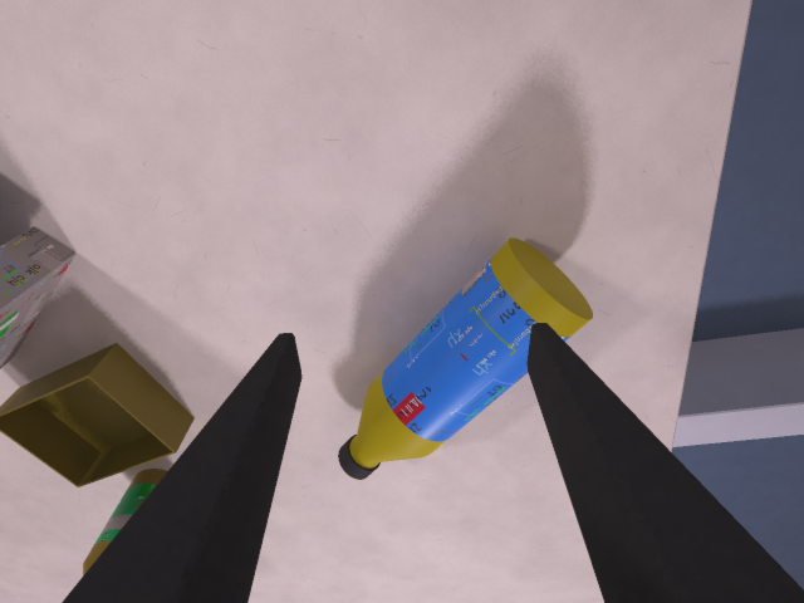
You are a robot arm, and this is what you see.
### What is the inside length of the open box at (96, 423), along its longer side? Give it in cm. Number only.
10.1

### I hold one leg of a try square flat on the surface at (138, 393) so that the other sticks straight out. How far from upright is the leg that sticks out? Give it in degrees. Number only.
90

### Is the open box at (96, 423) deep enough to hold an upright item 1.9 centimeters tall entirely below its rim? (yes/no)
Yes.

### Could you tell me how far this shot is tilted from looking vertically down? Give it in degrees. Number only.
33

